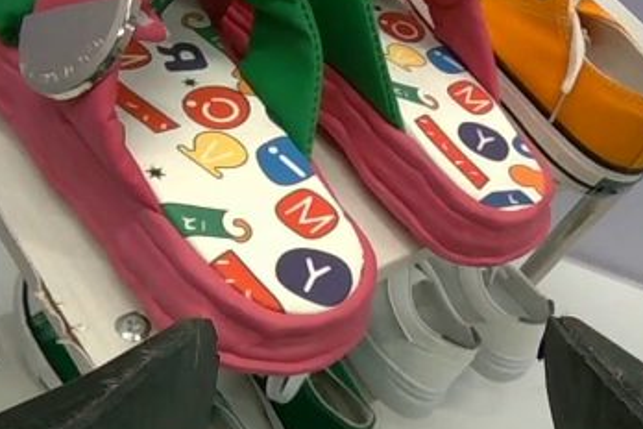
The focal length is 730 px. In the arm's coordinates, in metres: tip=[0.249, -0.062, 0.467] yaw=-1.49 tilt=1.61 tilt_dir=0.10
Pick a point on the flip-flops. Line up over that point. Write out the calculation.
Flip-flops: at (209, 113)
Where the gripper would land: below the image
Gap right in the image ≈ -0.044 m
Gap up in the image ≈ 0.134 m
Image right, in the arm's axes = (cos(yaw), sin(yaw)) = (cos(-1.49), sin(-1.49)) = (0.081, -0.997)
Image up, in the arm's axes = (-sin(yaw), cos(yaw)) = (0.997, 0.081)
Move = gap right · image right + gap up · image up = -0.044 · (0.081, -0.997) + 0.134 · (0.997, 0.081) = (0.130, 0.055) m
Target = tip + move = (0.249, -0.062) + (0.130, 0.055) = (0.379, -0.007) m
Length of the move = √(0.130² + 0.055²) = 0.141 m
Already lined up (within 0.02 m)? 0.141 ≥ 0.02, so no
